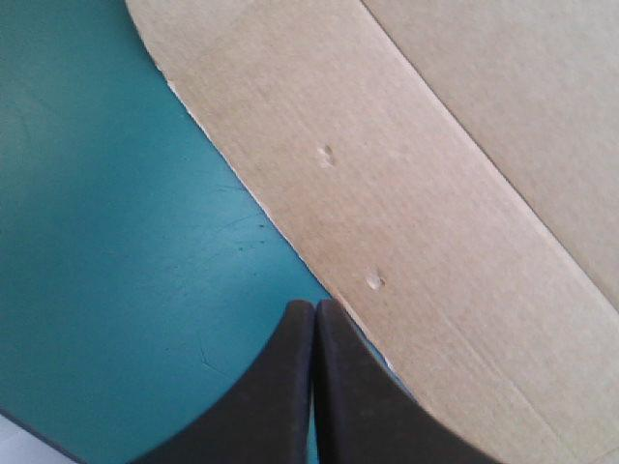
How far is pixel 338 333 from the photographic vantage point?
0.099 m

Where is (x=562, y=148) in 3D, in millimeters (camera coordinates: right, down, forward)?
(131, -32, 249)

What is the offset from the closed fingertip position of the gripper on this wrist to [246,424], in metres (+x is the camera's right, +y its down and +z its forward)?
(-0.010, -0.002, -0.054)

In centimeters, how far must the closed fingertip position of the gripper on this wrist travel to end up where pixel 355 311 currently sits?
12.5

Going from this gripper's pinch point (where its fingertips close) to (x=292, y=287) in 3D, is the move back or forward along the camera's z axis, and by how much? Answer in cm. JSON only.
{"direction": "forward", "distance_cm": 12.2}

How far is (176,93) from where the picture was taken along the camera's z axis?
245 mm

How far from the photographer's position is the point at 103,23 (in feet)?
0.807

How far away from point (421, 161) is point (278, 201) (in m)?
0.076

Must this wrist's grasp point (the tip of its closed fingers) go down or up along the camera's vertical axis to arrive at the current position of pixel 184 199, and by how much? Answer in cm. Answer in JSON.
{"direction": "up", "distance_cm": 3.7}

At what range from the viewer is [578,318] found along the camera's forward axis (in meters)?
0.246

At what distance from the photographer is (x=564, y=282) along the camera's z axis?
246 mm

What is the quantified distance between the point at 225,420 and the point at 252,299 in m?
0.176

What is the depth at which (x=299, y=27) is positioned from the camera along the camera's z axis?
24.7 cm

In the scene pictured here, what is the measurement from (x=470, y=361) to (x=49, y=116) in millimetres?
247

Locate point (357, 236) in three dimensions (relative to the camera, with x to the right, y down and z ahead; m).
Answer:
(0.025, 0.014, 0.245)

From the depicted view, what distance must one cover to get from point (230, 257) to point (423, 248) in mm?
99

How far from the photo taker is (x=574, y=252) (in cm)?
24.7

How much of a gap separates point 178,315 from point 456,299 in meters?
0.141

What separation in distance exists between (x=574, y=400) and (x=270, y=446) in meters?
0.240

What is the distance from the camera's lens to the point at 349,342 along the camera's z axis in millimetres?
96

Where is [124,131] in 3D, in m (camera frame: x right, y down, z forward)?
(-0.094, -0.040, 0.244)

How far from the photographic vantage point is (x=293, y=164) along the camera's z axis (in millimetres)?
245
